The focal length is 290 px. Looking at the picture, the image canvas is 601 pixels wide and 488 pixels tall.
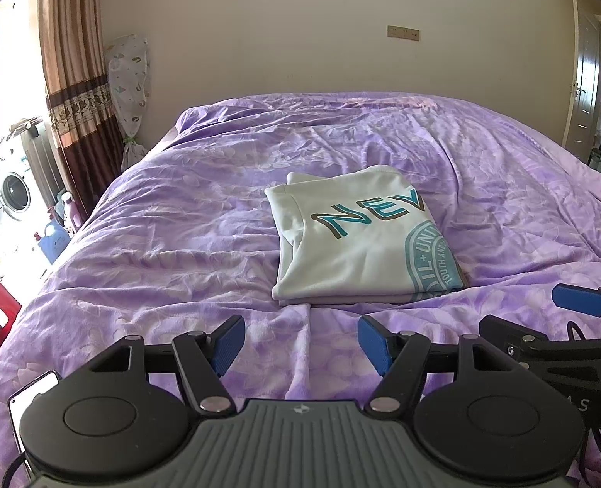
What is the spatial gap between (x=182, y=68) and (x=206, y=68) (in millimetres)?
173

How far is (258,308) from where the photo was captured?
11.69 inches

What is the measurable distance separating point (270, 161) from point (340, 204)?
0.249 m

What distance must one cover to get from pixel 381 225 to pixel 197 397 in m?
0.377

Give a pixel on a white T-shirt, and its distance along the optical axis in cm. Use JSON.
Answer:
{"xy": [358, 241], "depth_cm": 37.2}

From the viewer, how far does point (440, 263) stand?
0.337 metres

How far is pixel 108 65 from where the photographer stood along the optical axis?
129.2 centimetres

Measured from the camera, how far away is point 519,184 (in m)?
0.546

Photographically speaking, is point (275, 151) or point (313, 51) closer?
point (275, 151)

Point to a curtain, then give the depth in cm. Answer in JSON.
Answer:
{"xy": [80, 91], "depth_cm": 106.3}

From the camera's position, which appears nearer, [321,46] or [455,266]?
[455,266]

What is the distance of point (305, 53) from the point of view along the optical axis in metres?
1.656

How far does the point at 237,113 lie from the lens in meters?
0.896

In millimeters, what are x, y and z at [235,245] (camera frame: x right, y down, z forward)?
(-89, 2, 388)

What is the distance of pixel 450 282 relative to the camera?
32.7 cm

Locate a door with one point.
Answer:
(586,83)

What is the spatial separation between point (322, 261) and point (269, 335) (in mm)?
130

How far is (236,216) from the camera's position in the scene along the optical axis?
469mm

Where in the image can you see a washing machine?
(14,191)

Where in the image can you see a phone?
(29, 396)

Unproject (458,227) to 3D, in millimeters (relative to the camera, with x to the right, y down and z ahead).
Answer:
(264, -30, 428)

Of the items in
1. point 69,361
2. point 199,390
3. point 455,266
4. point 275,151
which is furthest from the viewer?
point 275,151

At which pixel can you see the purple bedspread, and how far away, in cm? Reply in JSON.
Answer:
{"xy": [165, 234], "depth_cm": 41.2}
